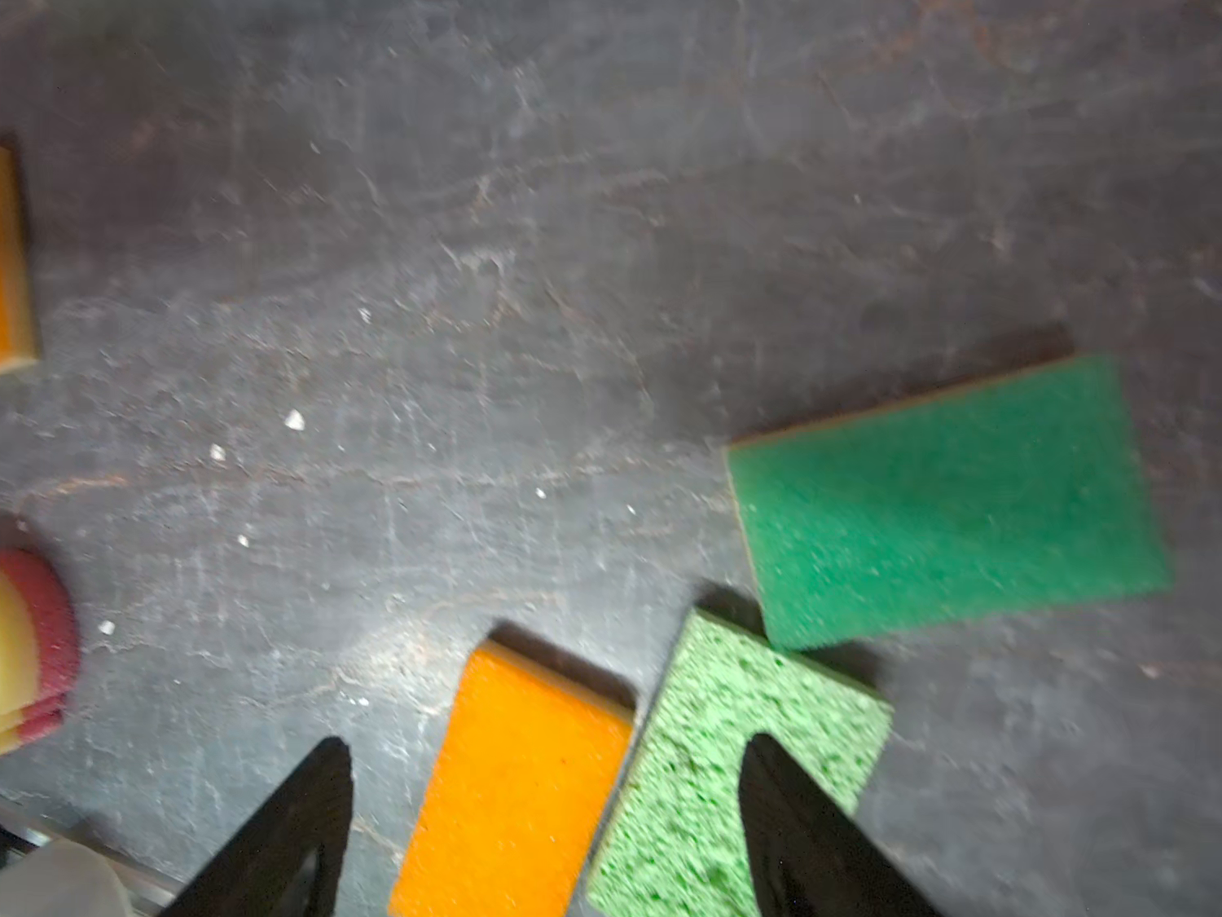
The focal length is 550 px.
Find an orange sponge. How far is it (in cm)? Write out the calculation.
Pixel: (529, 761)
Endpoints: (428, 785), (592, 838)
Span in pixels = sqrt((592 - 428)^2 + (838 - 785)^2) = 172 px
True span ≈ 7.0 cm
Depth = focal length * true span / span in pixels = 550 * 7.0 / 172 = 22.4 cm
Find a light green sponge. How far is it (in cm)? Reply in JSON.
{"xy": [670, 883], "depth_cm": 20.6}
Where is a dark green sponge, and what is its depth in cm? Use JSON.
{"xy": [964, 503], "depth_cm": 17.9}
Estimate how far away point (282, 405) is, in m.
0.267
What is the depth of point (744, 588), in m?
0.216
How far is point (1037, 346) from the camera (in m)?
0.190
